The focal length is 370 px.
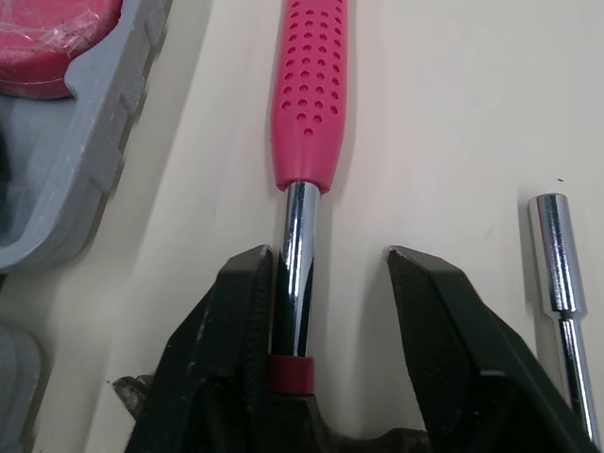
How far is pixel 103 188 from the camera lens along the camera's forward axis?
0.097 meters

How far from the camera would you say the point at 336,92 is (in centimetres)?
10.0

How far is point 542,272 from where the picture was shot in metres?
0.096

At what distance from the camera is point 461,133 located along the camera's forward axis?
0.114 metres

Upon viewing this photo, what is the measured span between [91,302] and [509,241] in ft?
0.379

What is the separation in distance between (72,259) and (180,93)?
5.9cm

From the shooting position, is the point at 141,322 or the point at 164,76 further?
the point at 164,76

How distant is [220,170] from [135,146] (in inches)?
1.07

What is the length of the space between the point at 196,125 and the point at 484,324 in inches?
3.76

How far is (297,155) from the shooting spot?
0.094 metres

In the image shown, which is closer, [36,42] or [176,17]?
[36,42]

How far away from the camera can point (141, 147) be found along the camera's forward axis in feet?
0.364

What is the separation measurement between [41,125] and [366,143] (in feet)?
0.315

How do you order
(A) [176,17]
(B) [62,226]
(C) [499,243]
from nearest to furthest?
(B) [62,226], (C) [499,243], (A) [176,17]

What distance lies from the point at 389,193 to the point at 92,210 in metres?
0.081

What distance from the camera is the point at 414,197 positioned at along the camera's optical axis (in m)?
0.108

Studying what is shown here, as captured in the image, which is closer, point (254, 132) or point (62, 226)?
point (62, 226)

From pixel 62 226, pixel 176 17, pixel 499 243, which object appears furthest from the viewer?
pixel 176 17

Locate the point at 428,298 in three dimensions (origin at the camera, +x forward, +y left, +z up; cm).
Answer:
(7.1, -2.4, -1.4)

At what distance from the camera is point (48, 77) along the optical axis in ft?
0.326

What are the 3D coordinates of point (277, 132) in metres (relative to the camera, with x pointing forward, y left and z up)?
(0.098, 0.007, 0.026)

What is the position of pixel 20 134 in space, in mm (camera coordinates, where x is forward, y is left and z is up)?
(106, 82, 27)

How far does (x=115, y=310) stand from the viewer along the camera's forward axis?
0.316 ft
